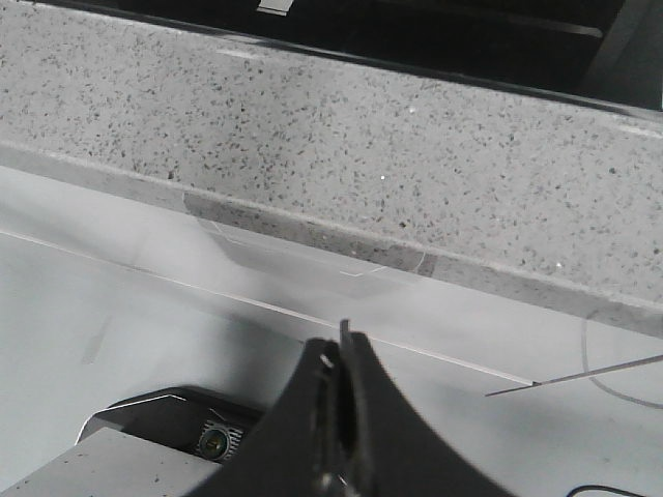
[INFO] farther from camera (the spot at pixel (344, 333) vs the spot at pixel (321, 457)): the spot at pixel (344, 333)
[INFO] distance the spot at pixel (458, 122) to the spot at pixel (344, 333): 157 mm
[INFO] est. distance the spot at pixel (321, 457) to the spot at pixel (191, 24): 255 mm
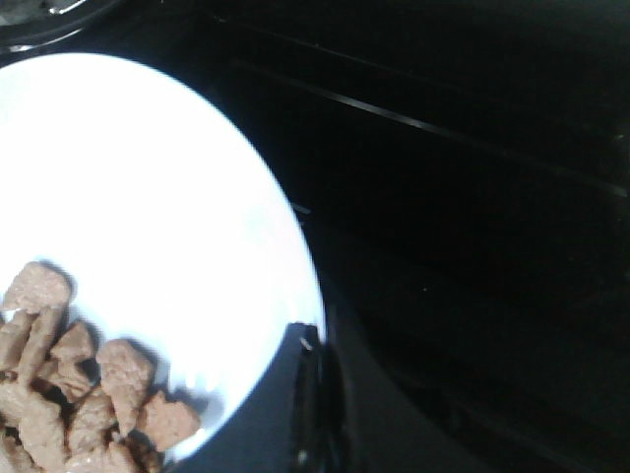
[INFO] farther from camera (the spot at pixel (585, 390) vs the spot at pixel (238, 63)): the spot at pixel (238, 63)
[INFO] distance the spot at pixel (585, 390) to the spot at pixel (254, 28): 222 mm
[INFO] est. distance the spot at pixel (252, 218) to the spot at pixel (341, 313): 75 mm
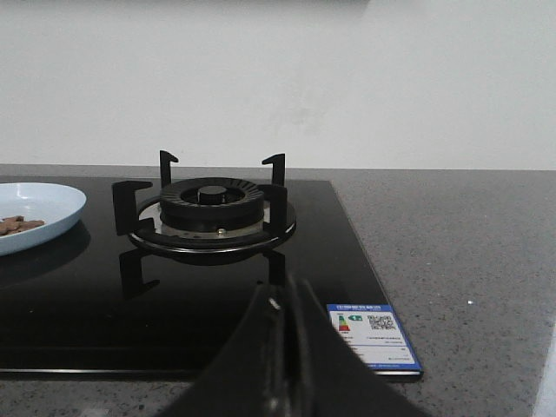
[INFO] farther from camera (the spot at pixel (276, 365) vs the spot at pixel (453, 343)): the spot at pixel (453, 343)
[INFO] distance the spot at pixel (221, 360) to the spot at pixel (468, 376): 223 mm
[INFO] est. distance the spot at pixel (434, 23) to the spot at pixel (453, 343): 547 mm
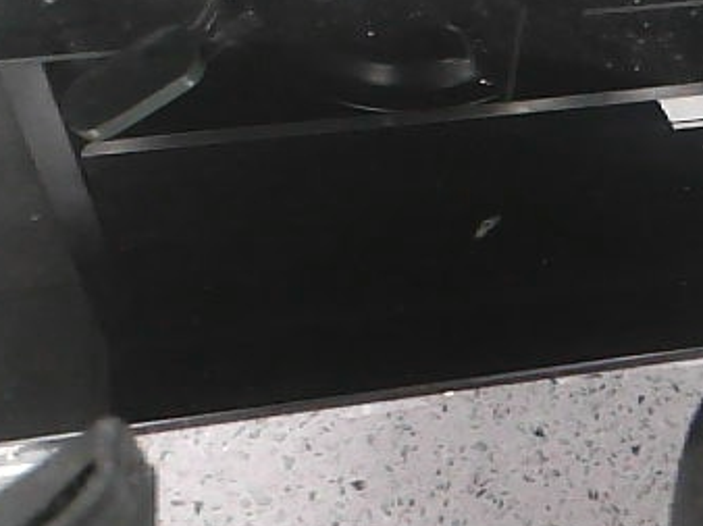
[INFO] farther from camera (the spot at pixel (240, 433) vs the spot at pixel (290, 80)): the spot at pixel (290, 80)
[INFO] distance the spot at pixel (32, 238) to the spot at pixel (342, 107): 95 mm
[INFO] est. distance the spot at pixel (171, 435) to the spot at pixel (240, 433): 16 mm
